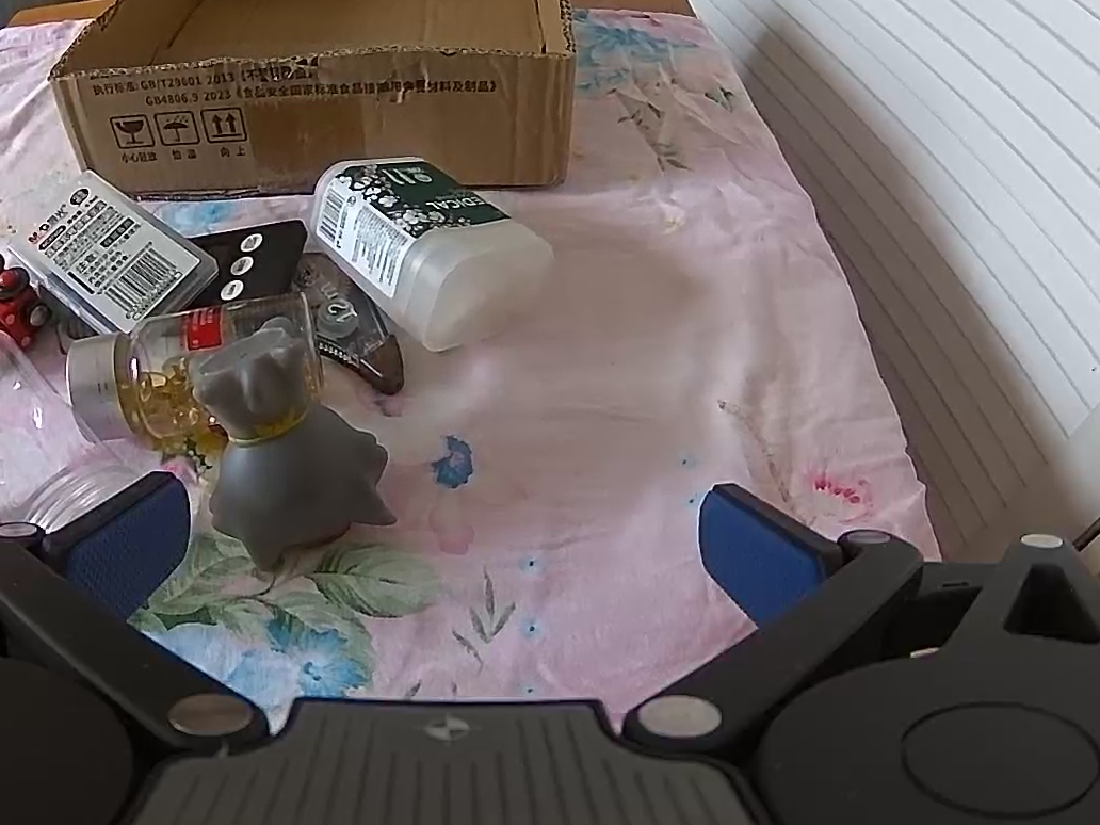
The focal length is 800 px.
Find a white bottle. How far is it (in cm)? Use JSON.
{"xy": [421, 246], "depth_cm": 28.8}
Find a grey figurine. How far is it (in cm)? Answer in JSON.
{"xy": [281, 454], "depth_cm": 23.7}
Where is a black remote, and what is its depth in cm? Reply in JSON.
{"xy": [257, 258], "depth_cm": 32.8}
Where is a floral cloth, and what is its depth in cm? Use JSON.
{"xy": [634, 338], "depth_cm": 32.2}
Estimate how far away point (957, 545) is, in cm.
44.5
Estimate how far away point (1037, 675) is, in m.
0.052
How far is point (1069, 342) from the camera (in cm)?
34.2
